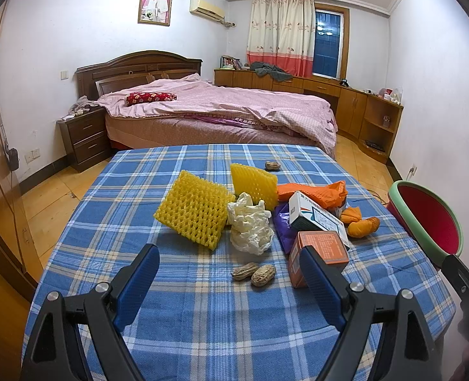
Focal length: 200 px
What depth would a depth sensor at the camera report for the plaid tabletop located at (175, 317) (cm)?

15 cm.

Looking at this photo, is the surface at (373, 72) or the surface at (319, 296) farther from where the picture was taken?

The surface at (373, 72).

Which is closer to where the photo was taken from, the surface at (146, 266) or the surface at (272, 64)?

The surface at (146, 266).

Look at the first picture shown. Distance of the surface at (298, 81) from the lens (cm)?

272 cm.

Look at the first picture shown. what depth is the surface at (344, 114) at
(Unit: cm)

253 cm.

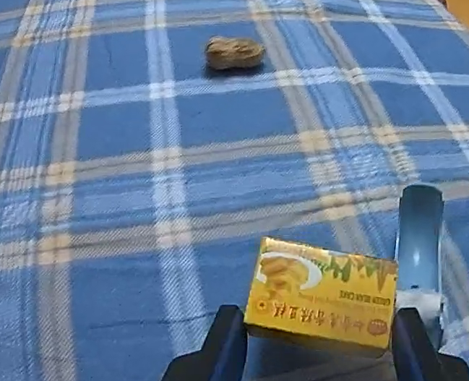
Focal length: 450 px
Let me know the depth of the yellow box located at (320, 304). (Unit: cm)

12 cm.

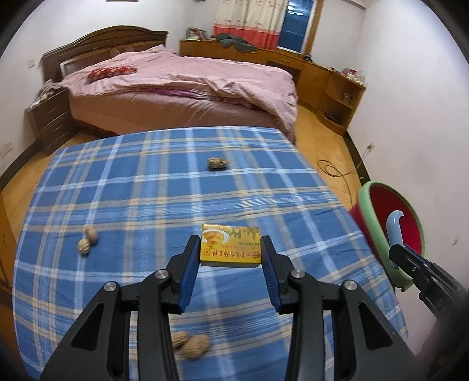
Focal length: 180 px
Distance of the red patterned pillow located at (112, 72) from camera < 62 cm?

Nope.

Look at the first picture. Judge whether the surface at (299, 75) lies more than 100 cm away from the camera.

Yep.

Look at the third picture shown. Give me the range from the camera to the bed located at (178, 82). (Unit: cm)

79 cm.

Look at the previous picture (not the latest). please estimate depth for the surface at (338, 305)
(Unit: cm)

12 cm.

